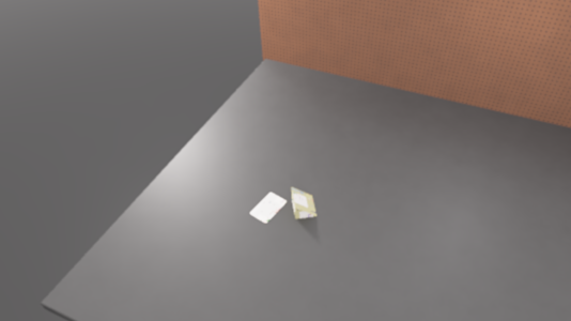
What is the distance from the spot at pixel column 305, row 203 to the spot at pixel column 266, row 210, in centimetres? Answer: 10 centimetres
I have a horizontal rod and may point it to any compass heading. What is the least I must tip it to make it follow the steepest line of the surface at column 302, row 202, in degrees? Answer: 40 deg
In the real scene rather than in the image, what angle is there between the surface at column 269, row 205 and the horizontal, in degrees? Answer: 0 deg
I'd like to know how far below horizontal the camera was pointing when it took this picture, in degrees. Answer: 45 deg
